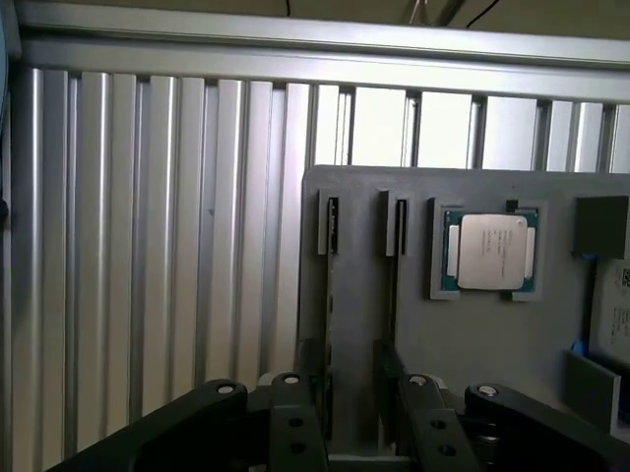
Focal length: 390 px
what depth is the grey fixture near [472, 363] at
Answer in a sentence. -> The depth is 23.3 cm.
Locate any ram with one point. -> [329, 296]
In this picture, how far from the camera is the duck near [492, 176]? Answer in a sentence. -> I can't see the duck here.
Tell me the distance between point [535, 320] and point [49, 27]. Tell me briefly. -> About 33.5 cm.
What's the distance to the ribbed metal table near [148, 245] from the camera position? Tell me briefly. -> Roughly 23.5 cm.
